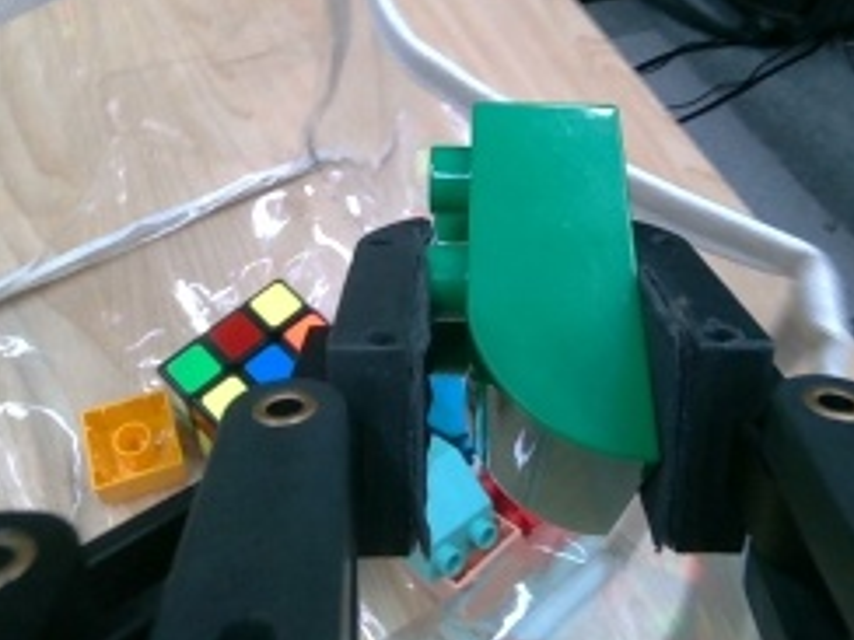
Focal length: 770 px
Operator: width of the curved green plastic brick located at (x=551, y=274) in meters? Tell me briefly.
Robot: Around 0.019 metres, I'd say.
